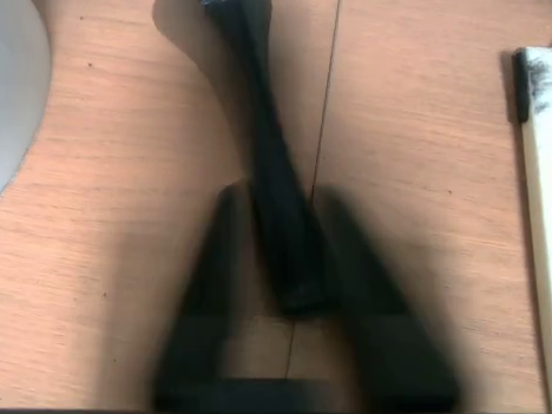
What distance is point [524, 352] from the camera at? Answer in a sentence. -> From the viewpoint of this photo, point [524, 352] is 11.6cm away.
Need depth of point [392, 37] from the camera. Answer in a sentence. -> In camera coordinates, point [392, 37] has a depth of 16.0cm.
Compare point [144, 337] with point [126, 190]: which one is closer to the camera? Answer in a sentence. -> In this photo, of point [144, 337] and point [126, 190], the one closer to the camera is point [144, 337].
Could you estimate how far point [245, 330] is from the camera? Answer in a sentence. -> The estimated depth of point [245, 330] from the camera is 11.5cm.
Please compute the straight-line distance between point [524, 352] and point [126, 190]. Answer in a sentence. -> Measured in 3D, the distance from point [524, 352] to point [126, 190] is 13.4cm.
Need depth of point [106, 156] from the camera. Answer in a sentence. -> The depth at point [106, 156] is 13.8cm.
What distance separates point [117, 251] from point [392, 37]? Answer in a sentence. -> Point [392, 37] lies at a distance from point [117, 251] of about 13.5cm.
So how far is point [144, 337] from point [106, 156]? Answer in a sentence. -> From point [144, 337] to point [106, 156] it is 6.7cm.
